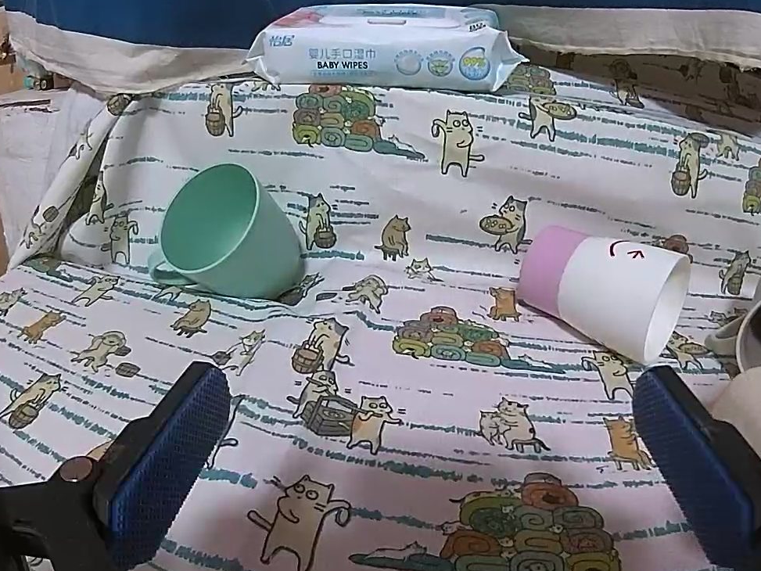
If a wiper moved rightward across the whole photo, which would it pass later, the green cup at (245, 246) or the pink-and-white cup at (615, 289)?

the pink-and-white cup

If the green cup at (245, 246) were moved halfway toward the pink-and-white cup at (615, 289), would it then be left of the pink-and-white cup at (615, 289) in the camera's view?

yes

